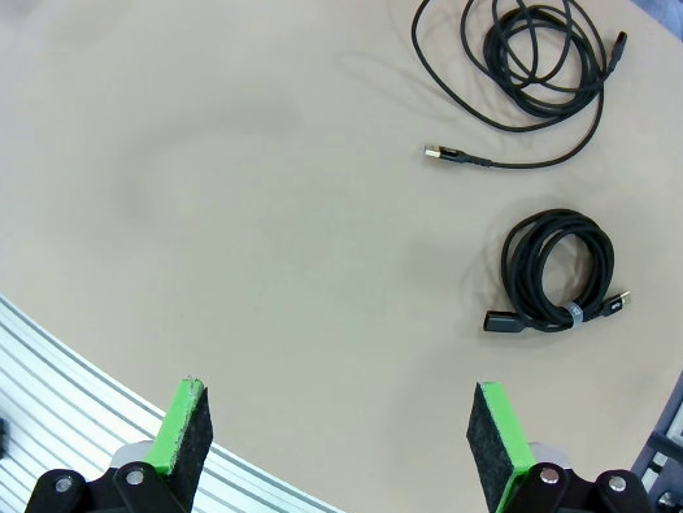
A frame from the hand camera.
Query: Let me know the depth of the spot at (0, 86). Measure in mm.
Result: 390 mm
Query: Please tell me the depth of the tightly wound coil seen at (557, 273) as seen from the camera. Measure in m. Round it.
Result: 0.38 m
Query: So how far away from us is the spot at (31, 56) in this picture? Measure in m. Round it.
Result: 0.39 m
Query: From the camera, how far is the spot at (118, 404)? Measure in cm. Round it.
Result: 52 cm
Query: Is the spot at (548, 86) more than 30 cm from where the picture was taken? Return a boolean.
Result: True
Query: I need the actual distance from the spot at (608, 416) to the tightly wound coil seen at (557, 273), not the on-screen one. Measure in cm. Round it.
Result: 15 cm
